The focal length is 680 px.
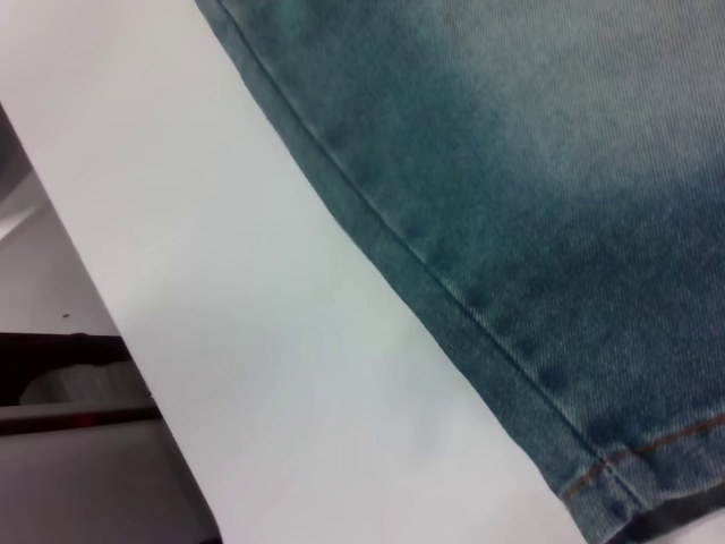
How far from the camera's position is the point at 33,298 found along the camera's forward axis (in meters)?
0.838

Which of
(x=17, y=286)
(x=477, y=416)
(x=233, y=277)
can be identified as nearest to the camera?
(x=477, y=416)

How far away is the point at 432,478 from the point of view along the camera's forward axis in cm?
23.9

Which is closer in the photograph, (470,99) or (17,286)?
(470,99)

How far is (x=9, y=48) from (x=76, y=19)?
5.1 centimetres

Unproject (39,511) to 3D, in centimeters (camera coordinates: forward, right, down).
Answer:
(50.6, -24.1, 17.4)

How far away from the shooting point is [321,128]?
0.269m

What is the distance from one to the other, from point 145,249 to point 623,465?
0.216 meters

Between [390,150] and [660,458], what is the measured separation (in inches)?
5.39

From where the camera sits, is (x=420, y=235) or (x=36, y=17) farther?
(x=36, y=17)

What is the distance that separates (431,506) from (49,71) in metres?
0.285

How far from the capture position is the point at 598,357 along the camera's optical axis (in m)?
0.215

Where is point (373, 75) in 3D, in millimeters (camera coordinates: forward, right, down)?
(261, 1, -75)

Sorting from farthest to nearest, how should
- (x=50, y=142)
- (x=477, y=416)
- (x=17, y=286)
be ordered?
(x=17, y=286) > (x=50, y=142) > (x=477, y=416)

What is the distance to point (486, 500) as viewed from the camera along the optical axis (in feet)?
0.754

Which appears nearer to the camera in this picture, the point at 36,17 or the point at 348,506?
the point at 348,506

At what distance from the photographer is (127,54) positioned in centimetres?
33.0

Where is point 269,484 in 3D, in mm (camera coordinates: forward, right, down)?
(269, -39, 82)

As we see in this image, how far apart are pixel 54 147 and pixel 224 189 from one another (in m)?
0.113

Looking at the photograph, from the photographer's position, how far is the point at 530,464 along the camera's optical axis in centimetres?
22.4

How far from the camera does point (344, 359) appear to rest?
259 millimetres

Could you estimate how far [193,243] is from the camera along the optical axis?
299mm

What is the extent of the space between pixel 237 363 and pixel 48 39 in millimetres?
208
